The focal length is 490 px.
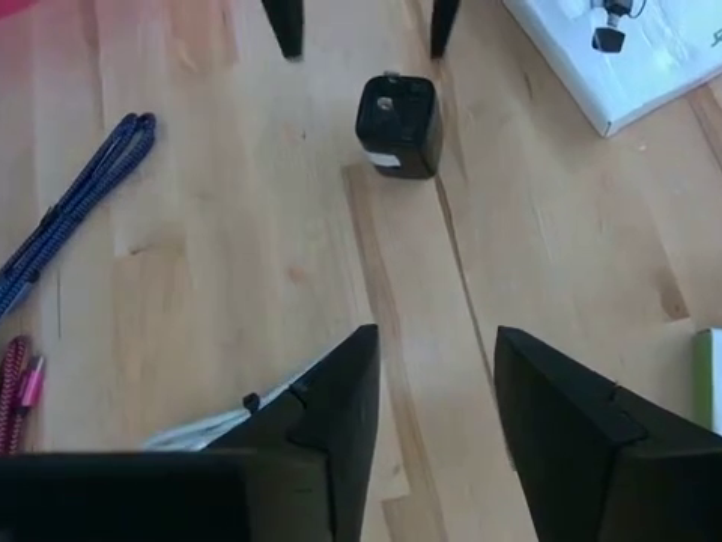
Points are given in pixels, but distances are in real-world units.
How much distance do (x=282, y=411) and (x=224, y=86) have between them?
250 mm

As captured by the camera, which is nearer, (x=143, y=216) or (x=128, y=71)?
(x=143, y=216)

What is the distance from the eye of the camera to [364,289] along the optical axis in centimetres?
23.1

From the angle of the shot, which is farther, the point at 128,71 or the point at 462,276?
the point at 128,71

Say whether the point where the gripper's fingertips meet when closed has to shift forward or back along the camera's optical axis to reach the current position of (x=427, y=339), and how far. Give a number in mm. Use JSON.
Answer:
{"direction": "forward", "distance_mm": 110}

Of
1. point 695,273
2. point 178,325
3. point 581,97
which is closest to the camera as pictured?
point 695,273

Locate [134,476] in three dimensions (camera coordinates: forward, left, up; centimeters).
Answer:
(3.5, 1.6, -1.4)

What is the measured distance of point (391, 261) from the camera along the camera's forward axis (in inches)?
9.08

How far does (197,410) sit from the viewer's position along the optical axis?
0.785ft

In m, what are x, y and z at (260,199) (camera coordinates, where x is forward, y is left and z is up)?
(0.256, 0.051, 0.037)

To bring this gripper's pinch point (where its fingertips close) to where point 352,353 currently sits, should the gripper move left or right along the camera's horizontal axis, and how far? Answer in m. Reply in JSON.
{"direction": "left", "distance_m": 0.020}

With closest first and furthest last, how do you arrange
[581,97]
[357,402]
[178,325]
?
[357,402]
[581,97]
[178,325]

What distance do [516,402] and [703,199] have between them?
170mm

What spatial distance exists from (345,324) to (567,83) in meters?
0.154

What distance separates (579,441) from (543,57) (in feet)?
0.714

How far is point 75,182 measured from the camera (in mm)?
274

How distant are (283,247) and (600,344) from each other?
153mm

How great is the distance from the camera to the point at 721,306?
0.190 meters

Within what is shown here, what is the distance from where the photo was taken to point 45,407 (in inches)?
10.27

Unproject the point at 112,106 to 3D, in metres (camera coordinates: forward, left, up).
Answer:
(0.295, 0.144, 0.096)

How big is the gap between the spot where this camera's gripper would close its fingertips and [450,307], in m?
0.113

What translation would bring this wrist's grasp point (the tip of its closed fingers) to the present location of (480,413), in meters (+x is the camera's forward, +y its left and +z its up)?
(0.097, -0.032, -0.043)

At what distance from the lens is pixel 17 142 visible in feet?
1.008

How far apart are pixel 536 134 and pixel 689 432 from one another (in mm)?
190

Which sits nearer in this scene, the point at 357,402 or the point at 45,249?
the point at 357,402

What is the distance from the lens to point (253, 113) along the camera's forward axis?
0.882 ft

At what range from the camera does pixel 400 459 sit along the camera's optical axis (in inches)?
8.27
